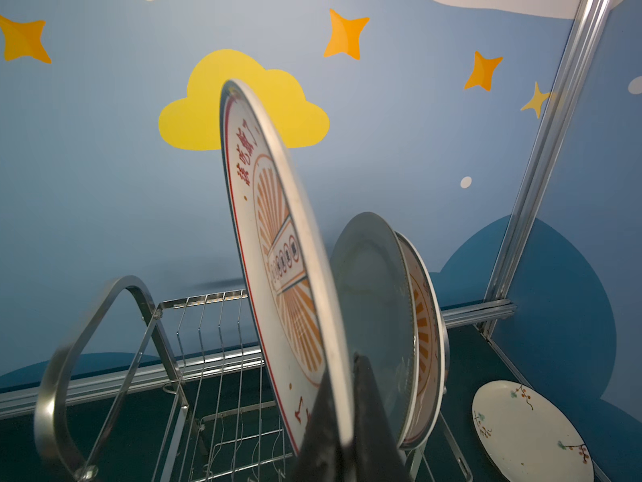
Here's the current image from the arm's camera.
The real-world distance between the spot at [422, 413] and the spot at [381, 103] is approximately 0.416 metres.
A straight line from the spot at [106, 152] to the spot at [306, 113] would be 0.299 metres long.
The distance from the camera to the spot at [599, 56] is 0.435 metres.
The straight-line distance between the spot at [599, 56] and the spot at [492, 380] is 0.648 metres.
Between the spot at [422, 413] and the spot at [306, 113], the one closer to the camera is the spot at [422, 413].
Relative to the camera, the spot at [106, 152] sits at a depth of 0.408 metres.
